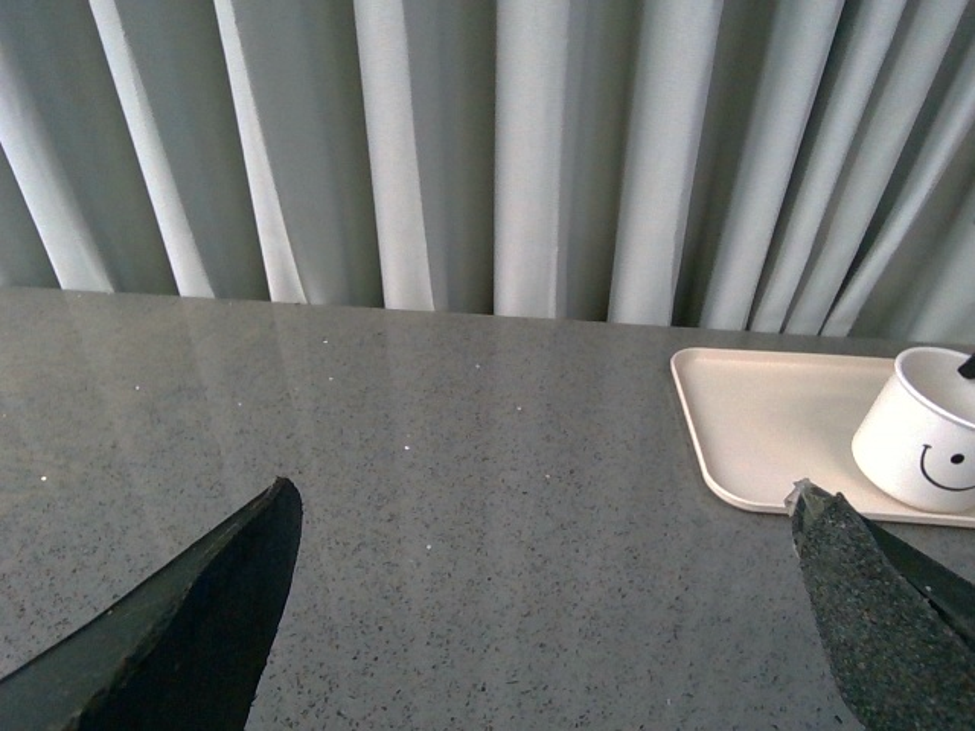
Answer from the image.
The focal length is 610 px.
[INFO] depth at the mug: 0.411 m
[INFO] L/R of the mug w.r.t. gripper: Right
